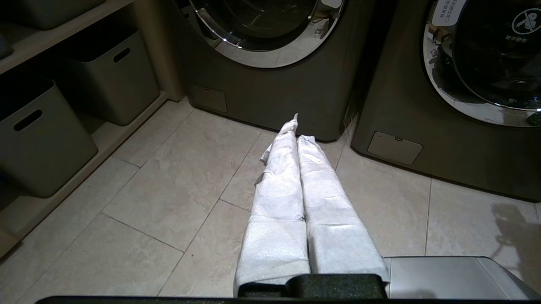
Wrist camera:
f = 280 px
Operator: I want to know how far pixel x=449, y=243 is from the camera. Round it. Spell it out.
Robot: eighty-seven centimetres
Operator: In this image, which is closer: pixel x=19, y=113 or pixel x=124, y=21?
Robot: pixel x=19, y=113
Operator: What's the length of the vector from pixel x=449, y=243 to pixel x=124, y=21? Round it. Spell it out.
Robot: one hundred thirty-five centimetres
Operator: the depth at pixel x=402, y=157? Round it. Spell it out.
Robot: one hundred centimetres
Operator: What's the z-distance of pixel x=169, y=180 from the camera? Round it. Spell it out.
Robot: one hundred two centimetres
